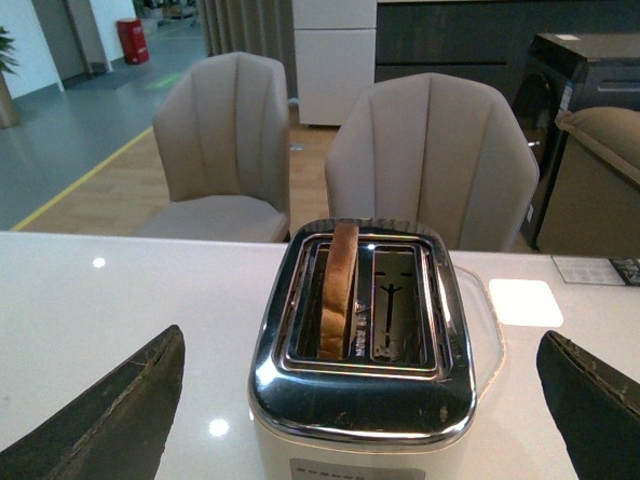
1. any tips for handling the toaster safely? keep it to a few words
avoid the metal top, it may be hot
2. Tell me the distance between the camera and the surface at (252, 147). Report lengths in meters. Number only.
1.428
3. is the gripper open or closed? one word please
open
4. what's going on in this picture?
a shiny toaster with a slice of bread in one slot sits on a white table, with two padded chairs behind it and gripper fingers at the sides.
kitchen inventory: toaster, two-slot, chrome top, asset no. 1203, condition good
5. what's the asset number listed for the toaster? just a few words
asset no. 1203
